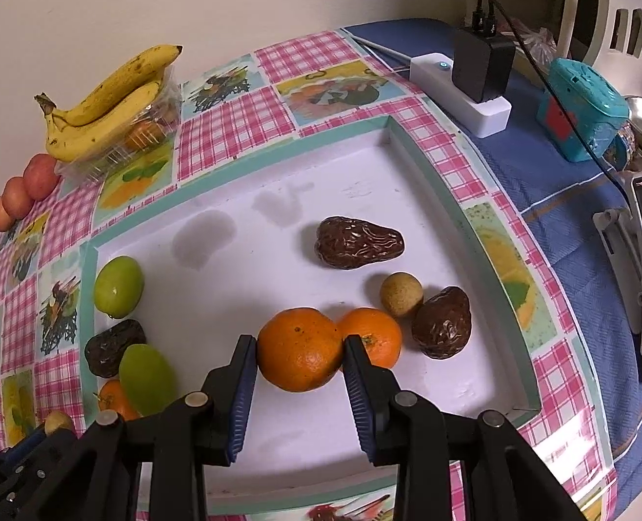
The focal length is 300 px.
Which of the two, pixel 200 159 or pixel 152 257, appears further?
pixel 200 159

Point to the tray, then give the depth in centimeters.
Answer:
(444, 212), 18.8 centimeters

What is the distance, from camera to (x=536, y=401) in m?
0.121

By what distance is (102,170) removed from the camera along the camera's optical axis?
0.293 metres

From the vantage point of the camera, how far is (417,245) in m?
0.194

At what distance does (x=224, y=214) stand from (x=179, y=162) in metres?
0.099

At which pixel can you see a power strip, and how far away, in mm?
[483, 116], 216 mm

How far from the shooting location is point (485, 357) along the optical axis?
0.518 feet

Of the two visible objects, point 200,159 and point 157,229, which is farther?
point 200,159

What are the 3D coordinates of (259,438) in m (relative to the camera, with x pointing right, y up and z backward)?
(-0.036, -0.110, -0.158)

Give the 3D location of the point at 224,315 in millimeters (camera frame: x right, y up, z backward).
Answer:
(-66, -38, -195)

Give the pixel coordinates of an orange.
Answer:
(299,349)

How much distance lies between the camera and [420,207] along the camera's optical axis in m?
0.205

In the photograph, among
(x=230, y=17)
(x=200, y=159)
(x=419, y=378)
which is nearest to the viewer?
(x=419, y=378)

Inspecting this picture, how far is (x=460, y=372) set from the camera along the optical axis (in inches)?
6.21

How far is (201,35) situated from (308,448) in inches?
19.67

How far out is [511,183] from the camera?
0.673 feet

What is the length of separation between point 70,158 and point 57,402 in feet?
0.914

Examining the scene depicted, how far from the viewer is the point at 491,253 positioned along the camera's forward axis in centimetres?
18.7

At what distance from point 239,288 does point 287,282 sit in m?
0.035
